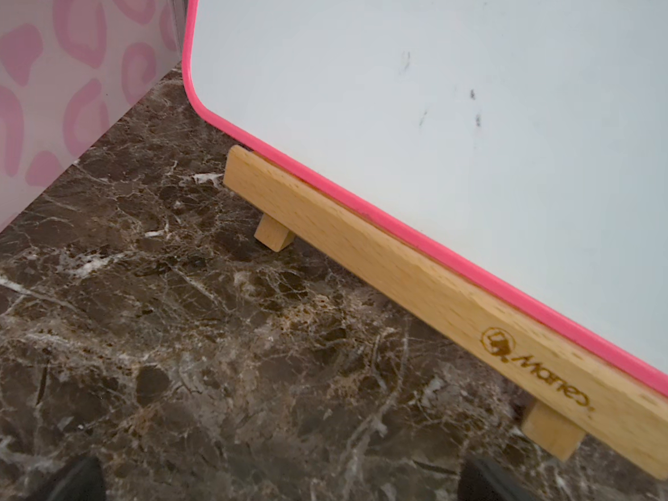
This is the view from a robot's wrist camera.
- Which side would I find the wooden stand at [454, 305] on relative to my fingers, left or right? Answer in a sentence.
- The lateral correction needed for the wooden stand is to the right.
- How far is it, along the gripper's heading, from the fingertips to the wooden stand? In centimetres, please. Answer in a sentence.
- In the pointing direction, the distance still to close between the jaws and the wooden stand is 5.2 cm.
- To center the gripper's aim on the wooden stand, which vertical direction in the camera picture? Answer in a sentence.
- From the wrist cam's viewpoint, getting the tool on the wooden stand means going up.
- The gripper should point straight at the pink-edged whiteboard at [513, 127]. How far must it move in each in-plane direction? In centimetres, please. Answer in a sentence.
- For the TCP to aim directly at the pink-edged whiteboard, the required in-plane correction is 7.0 cm to the right and 7.0 cm up.
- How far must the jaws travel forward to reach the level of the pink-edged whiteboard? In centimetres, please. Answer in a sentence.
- The approach-axis offset between the TCP and the pink-edged whiteboard is 5.6 cm.
